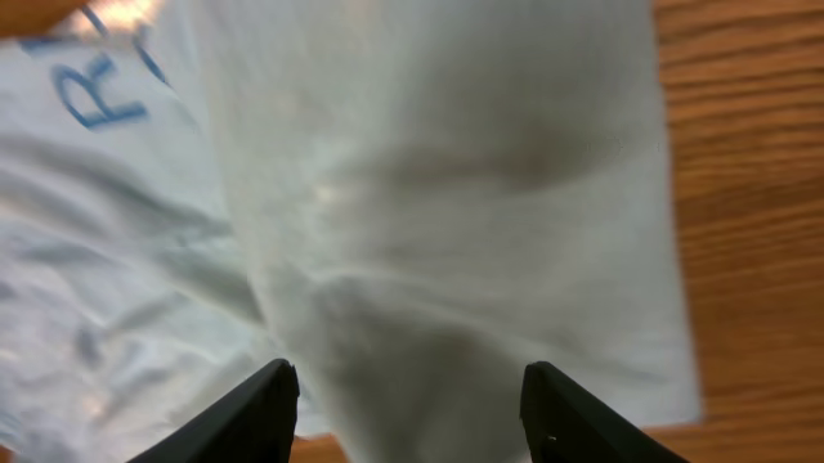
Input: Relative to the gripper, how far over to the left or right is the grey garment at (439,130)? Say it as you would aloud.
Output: Right one centimetre.
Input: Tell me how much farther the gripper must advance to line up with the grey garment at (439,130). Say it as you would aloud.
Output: Nine centimetres.
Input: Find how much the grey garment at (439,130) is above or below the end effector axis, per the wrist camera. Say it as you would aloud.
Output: Up four centimetres.
